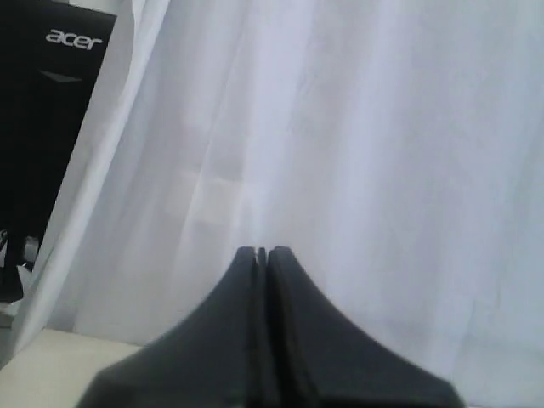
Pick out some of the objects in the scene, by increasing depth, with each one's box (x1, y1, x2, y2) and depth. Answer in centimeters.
- white curtain: [10, 0, 544, 407]; 69.7 cm
- black acer monitor: [0, 0, 116, 303]; 82.9 cm

